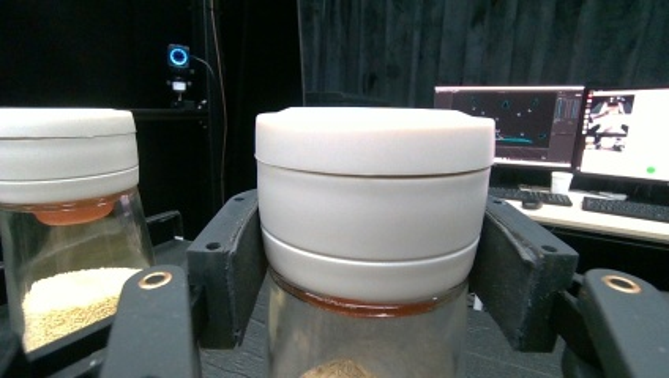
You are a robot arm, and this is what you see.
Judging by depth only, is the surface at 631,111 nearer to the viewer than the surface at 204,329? no
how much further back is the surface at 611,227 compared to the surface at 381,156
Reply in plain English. Estimated 1.11 m.
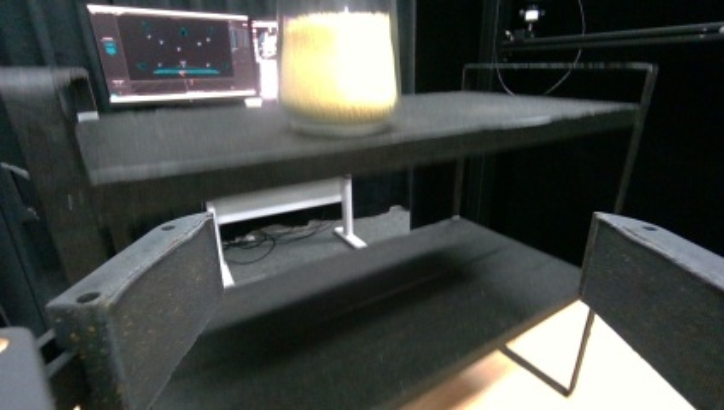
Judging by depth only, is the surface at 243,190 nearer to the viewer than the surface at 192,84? yes
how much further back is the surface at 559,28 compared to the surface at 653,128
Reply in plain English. Estimated 0.24 m.
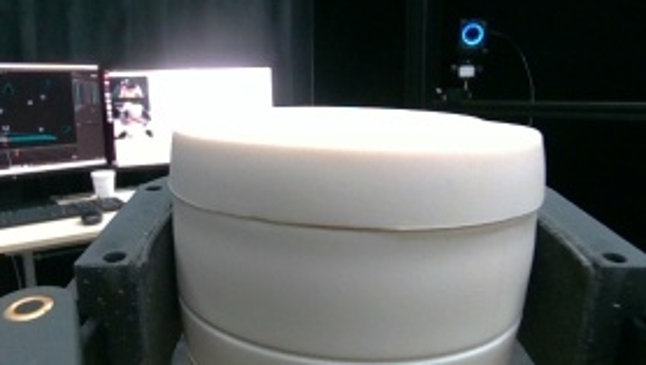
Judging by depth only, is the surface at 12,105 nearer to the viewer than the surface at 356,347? no
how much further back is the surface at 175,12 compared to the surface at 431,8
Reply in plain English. Estimated 0.42 m.
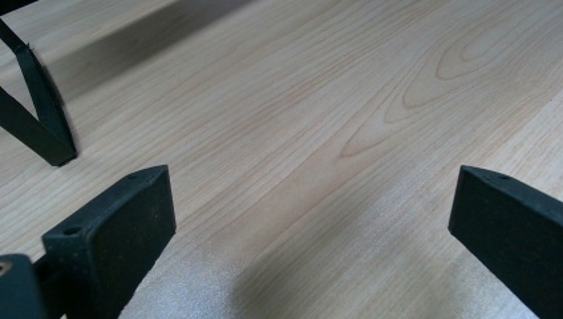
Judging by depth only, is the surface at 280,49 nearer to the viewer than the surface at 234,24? yes
